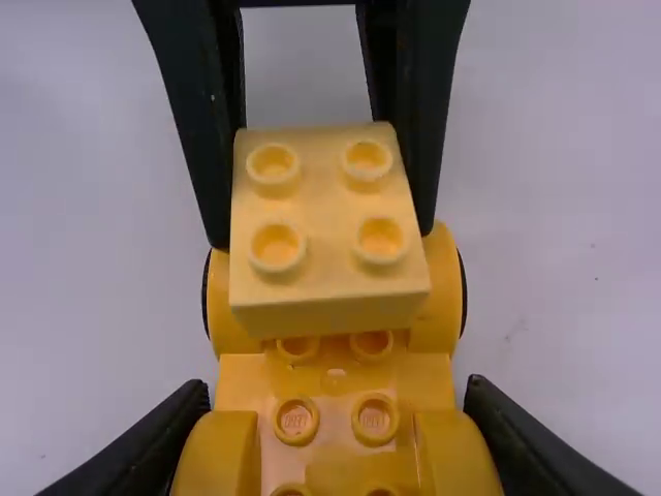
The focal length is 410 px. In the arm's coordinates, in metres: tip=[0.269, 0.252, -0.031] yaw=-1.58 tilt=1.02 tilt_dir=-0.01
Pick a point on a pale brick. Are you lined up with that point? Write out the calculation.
Pale brick: at (328, 223)
Where the gripper would land if lowered vertically: (334, 401)
Error right in the picture ~ -0.001 m
Error up in the picture ~ 0.021 m
Picture right, in the arm's axes = (cos(yaw), sin(yaw)) = (cos(-1.58), sin(-1.58)) = (-0.009, -1.000)
Picture up, in the arm's axes = (-sin(yaw), cos(yaw)) = (1.000, -0.009)
Move = error right * picture right + error up * picture up = -0.001 * (-0.009, -1.000) + 0.021 * (1.000, -0.009) = (0.021, 0.001) m
New position = tip + move = (0.269, 0.252) + (0.021, 0.001) = (0.290, 0.253) m
Length of the move = sqrt(0.021**2 + 0.001**2) = 0.021 m
Lined up (within 0.02 m)? 0.021 >= 0.02, so no
